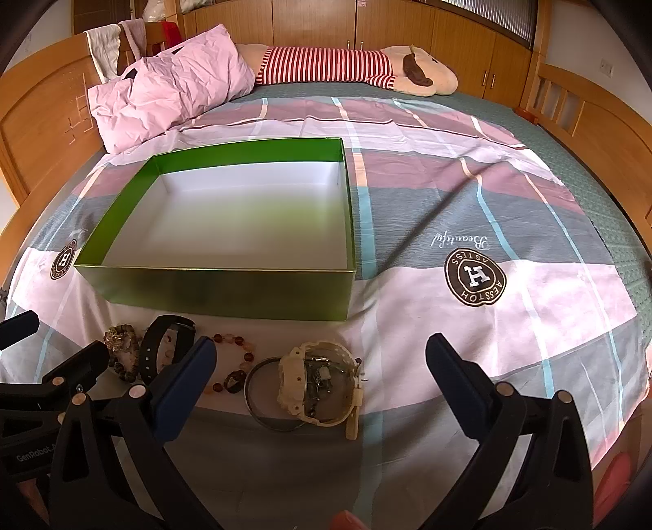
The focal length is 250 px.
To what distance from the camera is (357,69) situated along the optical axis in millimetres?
750

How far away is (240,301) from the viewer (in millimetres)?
190

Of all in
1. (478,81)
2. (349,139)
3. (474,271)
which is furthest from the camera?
(478,81)

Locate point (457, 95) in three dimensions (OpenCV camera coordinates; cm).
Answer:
(65.6, -82.6, 87.3)

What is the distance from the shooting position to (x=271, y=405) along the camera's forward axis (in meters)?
0.169

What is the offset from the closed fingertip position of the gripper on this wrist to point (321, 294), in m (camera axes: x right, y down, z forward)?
(-0.001, -0.016, 0.050)

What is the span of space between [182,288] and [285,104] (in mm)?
612

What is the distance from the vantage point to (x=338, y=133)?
0.452 metres

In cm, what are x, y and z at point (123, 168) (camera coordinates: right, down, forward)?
(-46.7, -23.0, 41.9)

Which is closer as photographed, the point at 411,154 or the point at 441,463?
the point at 441,463

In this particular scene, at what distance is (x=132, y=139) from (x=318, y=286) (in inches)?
26.84

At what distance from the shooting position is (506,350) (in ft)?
0.615

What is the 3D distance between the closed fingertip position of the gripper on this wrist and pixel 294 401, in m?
0.057

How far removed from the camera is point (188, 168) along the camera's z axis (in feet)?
0.992

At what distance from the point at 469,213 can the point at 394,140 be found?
22.7cm

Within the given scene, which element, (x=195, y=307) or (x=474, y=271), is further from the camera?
(x=474, y=271)

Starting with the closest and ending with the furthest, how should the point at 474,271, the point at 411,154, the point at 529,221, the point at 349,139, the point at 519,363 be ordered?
1. the point at 519,363
2. the point at 474,271
3. the point at 529,221
4. the point at 411,154
5. the point at 349,139

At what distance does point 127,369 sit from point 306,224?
25.2 centimetres

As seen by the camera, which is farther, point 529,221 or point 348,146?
point 348,146

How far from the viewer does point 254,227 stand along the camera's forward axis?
0.284 m

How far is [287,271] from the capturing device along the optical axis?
0.157 m

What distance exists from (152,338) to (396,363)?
0.193 meters

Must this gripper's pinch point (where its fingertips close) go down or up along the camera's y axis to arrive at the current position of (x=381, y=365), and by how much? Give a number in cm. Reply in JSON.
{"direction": "down", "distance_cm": 4.5}

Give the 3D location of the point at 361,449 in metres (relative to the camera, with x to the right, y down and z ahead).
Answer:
(0.029, 0.135, 0.147)

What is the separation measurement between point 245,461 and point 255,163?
327mm

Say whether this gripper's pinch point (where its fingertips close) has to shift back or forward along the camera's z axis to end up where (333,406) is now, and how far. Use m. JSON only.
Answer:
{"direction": "forward", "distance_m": 0.041}

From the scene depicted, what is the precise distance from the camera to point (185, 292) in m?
0.181
